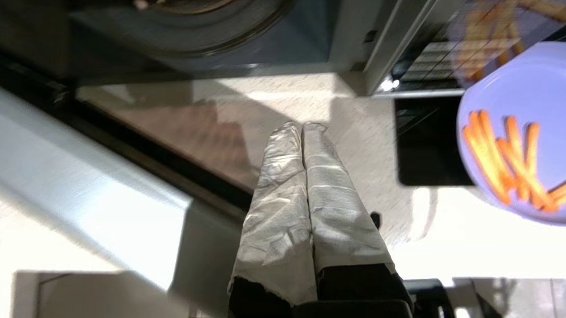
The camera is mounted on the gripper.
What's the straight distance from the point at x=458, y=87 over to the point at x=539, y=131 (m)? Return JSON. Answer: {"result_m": 0.106}
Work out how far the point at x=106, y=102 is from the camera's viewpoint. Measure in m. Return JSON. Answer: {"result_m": 0.428}
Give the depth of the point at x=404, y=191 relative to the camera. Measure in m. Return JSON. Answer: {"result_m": 0.395}
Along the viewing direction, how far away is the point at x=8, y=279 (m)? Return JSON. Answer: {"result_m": 0.407}
